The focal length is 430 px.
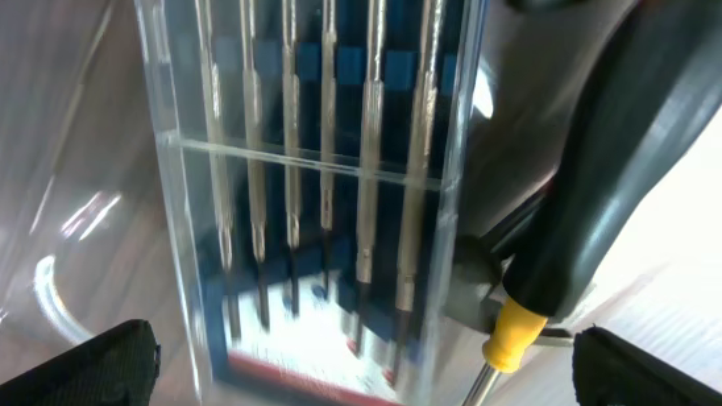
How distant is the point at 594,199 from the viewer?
9.3 cm

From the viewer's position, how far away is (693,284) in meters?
0.129

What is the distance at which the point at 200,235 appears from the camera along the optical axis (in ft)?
0.419

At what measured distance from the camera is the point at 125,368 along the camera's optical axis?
0.085 meters

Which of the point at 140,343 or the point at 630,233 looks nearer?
the point at 140,343

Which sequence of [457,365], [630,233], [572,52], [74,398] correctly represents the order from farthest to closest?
1. [457,365]
2. [630,233]
3. [572,52]
4. [74,398]

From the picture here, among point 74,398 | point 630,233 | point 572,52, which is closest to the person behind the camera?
point 74,398

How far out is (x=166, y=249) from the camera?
135 millimetres

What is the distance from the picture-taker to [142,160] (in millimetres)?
123

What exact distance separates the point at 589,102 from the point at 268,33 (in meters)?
0.076

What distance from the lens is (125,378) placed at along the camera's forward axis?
8.5 centimetres

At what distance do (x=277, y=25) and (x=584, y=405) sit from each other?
110 mm

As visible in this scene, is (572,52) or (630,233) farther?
(630,233)

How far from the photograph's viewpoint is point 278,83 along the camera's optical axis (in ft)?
0.351

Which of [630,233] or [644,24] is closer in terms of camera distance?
[644,24]

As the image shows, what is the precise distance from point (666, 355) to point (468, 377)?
66 millimetres

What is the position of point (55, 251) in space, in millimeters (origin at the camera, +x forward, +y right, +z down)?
(139, -99, 16)

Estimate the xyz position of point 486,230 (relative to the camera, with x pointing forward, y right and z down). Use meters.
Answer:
(0.123, 0.036, 0.008)

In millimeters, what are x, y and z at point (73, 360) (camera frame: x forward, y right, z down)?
(73, -49, 27)

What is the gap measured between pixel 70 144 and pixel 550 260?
133mm

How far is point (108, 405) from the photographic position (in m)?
0.083

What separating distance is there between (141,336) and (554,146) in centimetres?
10.8
